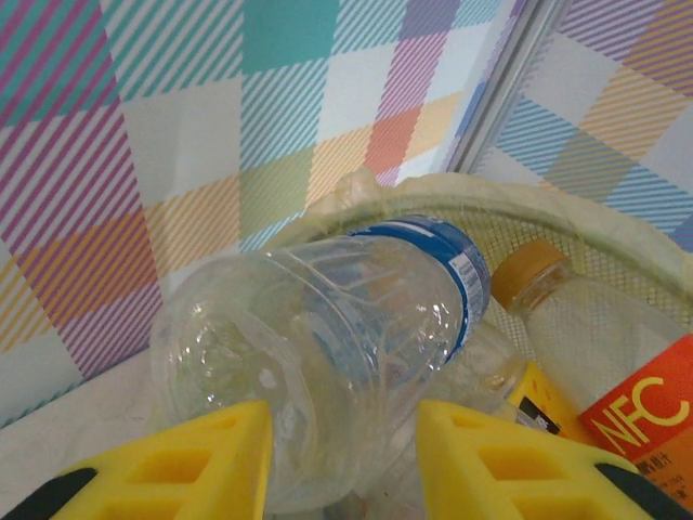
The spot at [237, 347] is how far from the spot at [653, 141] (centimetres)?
approx. 59.6 cm
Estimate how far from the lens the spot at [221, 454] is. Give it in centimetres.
approx. 6.6 cm
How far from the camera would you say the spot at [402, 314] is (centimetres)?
approx. 14.3 cm
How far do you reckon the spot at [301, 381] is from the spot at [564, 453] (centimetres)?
approx. 8.1 cm
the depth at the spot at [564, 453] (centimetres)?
approx. 6.6 cm
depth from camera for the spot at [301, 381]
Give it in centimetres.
approx. 13.1 cm
